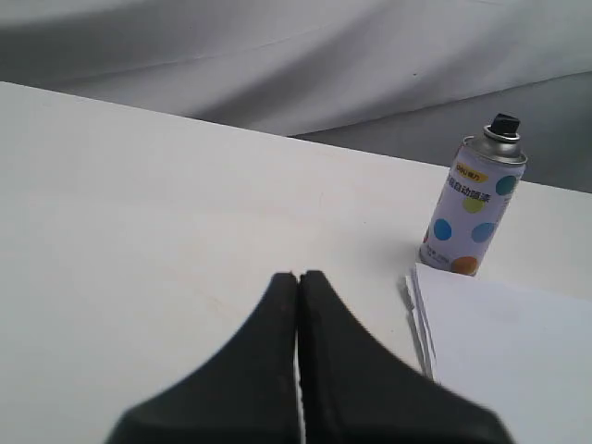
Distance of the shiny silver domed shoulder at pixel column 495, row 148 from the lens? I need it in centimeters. roughly 39.4 centimetres
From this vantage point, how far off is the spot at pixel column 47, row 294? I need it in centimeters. roughly 34.9 centimetres
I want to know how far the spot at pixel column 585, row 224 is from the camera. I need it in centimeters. roughly 55.1 centimetres
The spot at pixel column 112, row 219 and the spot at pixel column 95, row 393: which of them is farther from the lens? the spot at pixel column 112, row 219
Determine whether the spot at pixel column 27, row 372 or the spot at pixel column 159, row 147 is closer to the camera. the spot at pixel column 27, row 372
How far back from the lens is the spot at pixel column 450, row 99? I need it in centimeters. roughly 81.9 centimetres
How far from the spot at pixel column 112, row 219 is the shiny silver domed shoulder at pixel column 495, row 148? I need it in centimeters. roughly 35.2 centimetres
